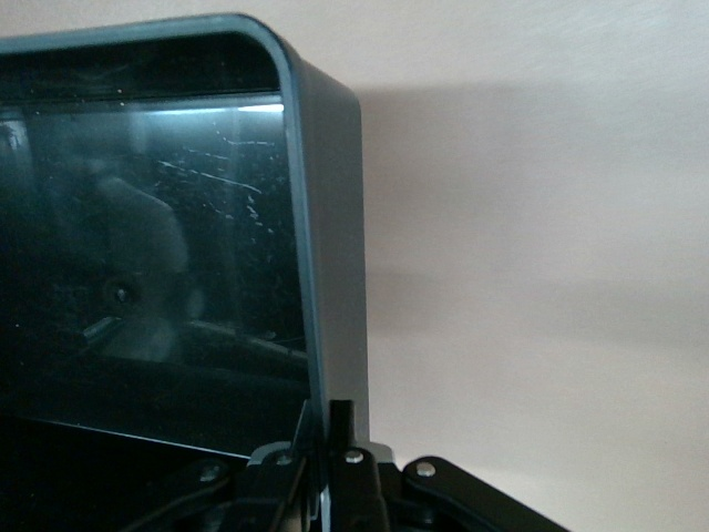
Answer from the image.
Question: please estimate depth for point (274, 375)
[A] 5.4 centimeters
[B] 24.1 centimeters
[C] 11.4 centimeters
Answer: B

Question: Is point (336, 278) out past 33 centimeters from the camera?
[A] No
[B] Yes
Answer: A

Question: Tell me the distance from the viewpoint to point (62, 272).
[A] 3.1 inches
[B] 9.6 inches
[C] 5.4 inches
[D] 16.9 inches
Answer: B

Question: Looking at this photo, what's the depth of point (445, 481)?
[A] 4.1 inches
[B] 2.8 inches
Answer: A

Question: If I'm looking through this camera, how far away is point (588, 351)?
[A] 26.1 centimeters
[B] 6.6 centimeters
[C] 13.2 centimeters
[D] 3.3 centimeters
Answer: A

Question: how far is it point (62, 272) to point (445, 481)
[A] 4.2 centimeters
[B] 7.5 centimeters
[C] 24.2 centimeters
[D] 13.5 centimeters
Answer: C

